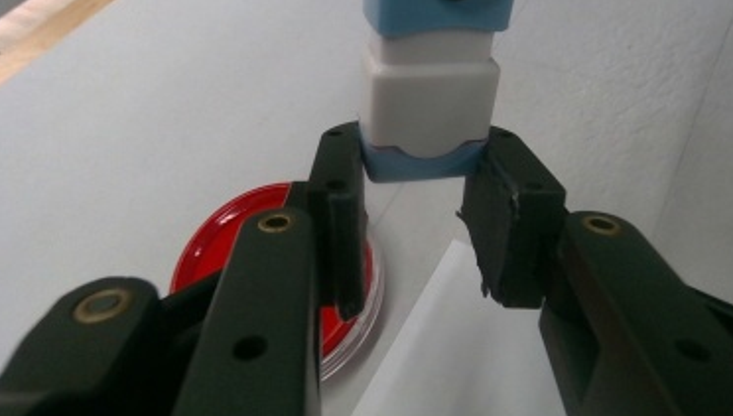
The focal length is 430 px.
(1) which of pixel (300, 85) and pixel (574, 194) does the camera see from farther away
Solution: pixel (300, 85)
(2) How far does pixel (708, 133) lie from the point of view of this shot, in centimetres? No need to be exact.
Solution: 16
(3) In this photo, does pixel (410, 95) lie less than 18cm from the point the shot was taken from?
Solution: Yes
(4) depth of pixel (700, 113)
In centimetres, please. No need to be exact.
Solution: 17
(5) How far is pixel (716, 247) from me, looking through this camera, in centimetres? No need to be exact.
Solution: 14
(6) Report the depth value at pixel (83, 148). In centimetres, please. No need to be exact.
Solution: 24
